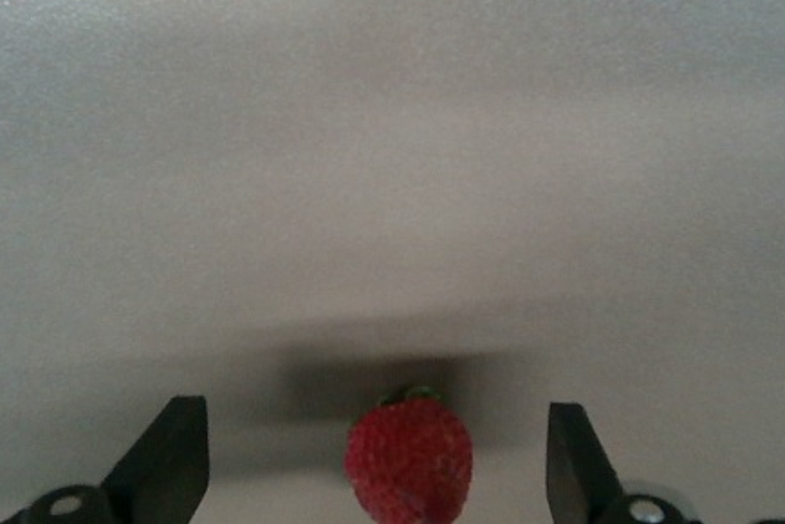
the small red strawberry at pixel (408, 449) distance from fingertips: 0.5in
